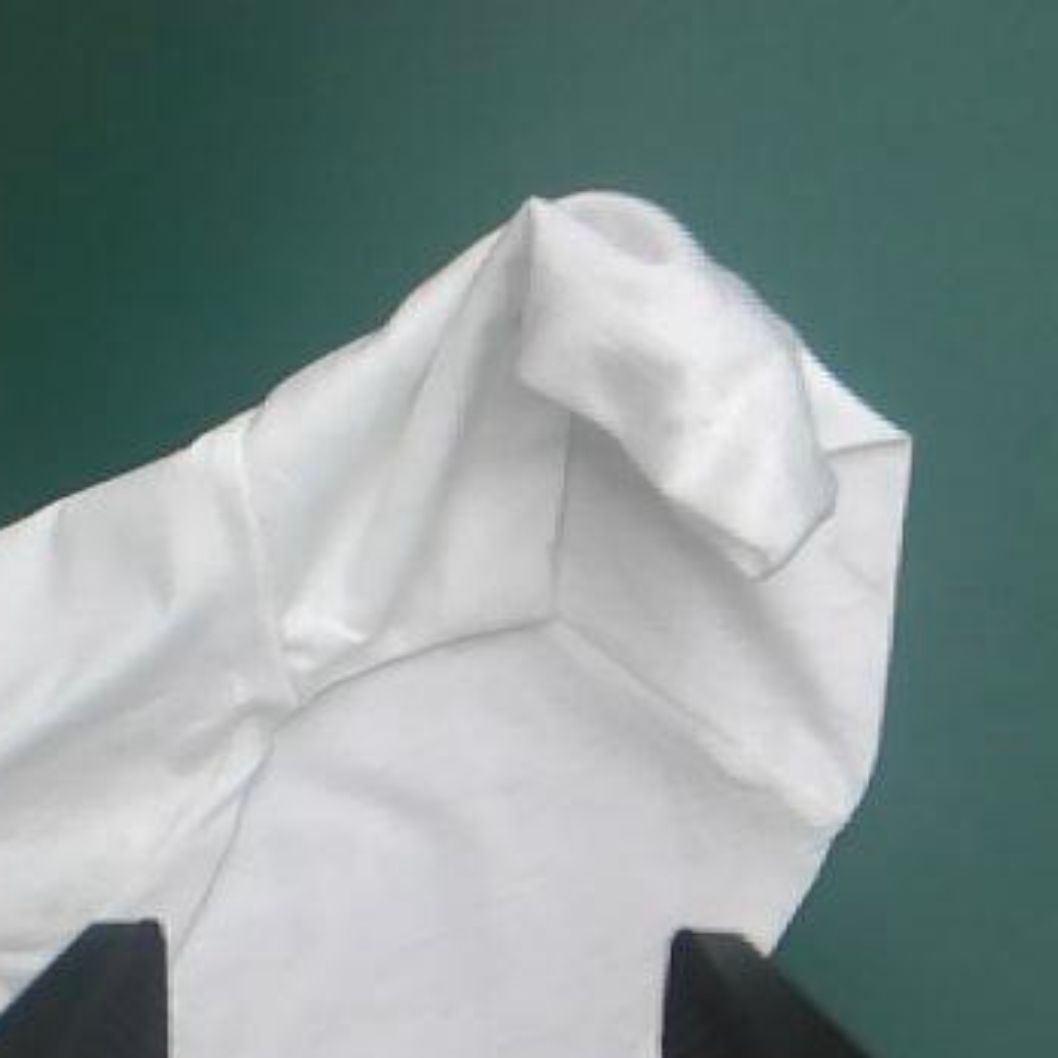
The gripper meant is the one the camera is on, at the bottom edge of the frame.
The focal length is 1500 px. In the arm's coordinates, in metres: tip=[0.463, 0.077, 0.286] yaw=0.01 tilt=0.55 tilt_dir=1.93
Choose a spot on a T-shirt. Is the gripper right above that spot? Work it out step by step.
T-shirt: pixel (449, 684)
Going straight down, the gripper lands at: (586, 934)
Gap right in the image: about -0.028 m
Gap up in the image: about 0.052 m
Image right, in the arm's axes = (cos(yaw), sin(yaw)) = (cos(0.01), sin(0.01)) = (1.000, 0.010)
Image up, in the arm's axes = (-sin(yaw), cos(yaw)) = (-0.010, 1.000)
Move = gap right * image right + gap up * image up = -0.028 * (1.000, 0.010) + 0.052 * (-0.010, 1.000) = (-0.029, 0.052) m
Target = tip + move = (0.463, 0.077) + (-0.029, 0.052) = (0.434, 0.129) m
Distance to move = sqrt((-0.029)^2 + 0.052^2) = 0.060 m
Lined up (within 0.02 m)? 0.060 >= 0.02, so no
